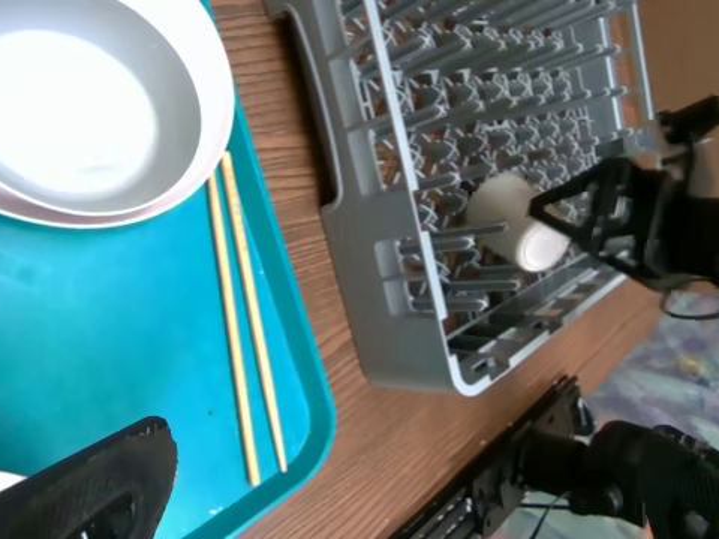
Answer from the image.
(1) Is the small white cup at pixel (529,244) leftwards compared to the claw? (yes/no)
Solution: No
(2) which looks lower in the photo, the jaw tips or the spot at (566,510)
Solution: The spot at (566,510)
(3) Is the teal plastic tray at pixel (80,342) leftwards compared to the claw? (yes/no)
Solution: Yes
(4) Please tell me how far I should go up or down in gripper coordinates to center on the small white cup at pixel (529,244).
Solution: Down: 9.5 cm
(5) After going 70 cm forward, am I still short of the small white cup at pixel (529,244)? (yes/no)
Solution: No
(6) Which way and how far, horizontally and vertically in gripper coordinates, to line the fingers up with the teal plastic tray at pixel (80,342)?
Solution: Left: 19.4 cm; down: 9.1 cm
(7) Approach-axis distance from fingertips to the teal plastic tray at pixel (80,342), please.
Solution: About 16.6 cm
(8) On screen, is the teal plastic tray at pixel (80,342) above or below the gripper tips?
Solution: Above
